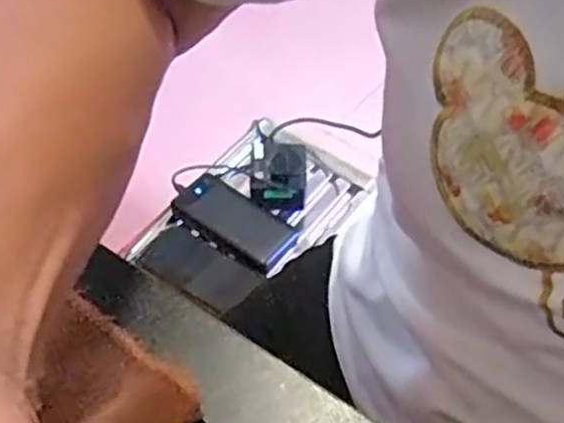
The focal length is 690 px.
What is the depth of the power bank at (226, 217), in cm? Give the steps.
Edge pixels: (182, 188), (283, 256)
Real span ≈ 15.5 cm
Span in the image = √((283 - 182)² + (256 - 188)²) = 122 px
Depth = focal length · real span / span in the image = 690 · 15.5 / 122 = 87.7 cm
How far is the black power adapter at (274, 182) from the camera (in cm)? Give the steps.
Edge pixels: (279, 139), (279, 217)
Real span ≈ 10.2 cm
Span in the image = 217 - 139 = 78 px
Depth = focal length · real span / span in the image = 690 · 10.2 / 78 = 90.2 cm
